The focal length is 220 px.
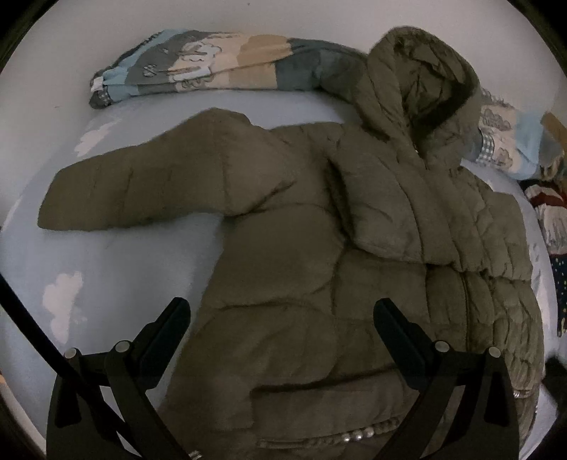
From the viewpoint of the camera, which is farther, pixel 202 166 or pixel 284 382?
pixel 202 166

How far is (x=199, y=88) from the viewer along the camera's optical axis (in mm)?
439

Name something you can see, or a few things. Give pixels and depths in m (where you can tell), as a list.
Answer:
- patterned rolled quilt [220,67]: 0.392 m
- hood [422,78]: 0.286 m
- light blue bed sheet [89,255]
- olive hooded puffer jacket [301,248]: 0.183 m

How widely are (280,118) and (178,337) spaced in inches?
15.63

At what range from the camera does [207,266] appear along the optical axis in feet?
0.69

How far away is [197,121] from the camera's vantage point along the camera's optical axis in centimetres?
26.0

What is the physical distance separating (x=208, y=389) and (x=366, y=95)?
1.464 ft

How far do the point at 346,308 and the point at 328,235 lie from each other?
0.07 m

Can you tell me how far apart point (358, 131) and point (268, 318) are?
33.7 cm

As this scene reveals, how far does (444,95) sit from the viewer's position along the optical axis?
0.28m

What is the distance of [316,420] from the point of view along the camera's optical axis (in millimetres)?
111

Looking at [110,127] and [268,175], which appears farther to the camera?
[110,127]

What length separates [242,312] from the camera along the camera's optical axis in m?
0.15

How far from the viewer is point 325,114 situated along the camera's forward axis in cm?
40.1

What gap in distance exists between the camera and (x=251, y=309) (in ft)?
0.50

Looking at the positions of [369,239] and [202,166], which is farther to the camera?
[202,166]

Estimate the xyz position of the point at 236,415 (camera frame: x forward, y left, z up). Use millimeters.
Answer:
(111, 32, -125)

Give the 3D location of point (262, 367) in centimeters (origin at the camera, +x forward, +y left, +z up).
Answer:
(13.2, 1.4, -9.1)
